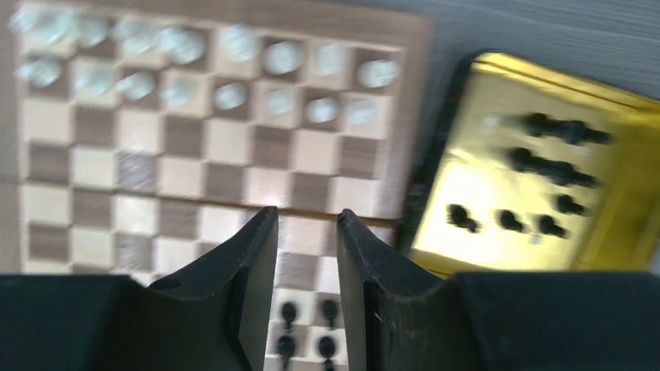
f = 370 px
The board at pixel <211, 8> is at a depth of 242 millimeters.
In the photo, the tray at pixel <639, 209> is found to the right of the gripper.
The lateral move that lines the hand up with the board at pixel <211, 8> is 62 millimeters left.
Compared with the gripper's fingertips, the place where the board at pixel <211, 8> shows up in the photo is higher.
